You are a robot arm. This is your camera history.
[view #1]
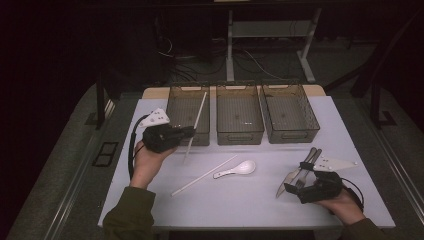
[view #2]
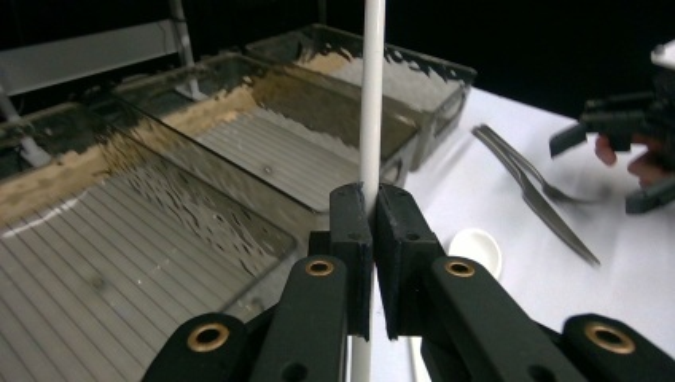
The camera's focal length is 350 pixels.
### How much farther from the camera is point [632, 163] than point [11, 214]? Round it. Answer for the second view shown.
5 centimetres

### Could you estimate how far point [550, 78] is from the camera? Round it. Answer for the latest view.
74 centimetres

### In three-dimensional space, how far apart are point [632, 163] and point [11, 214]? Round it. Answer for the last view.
58 centimetres

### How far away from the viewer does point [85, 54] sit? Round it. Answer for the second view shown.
136 centimetres

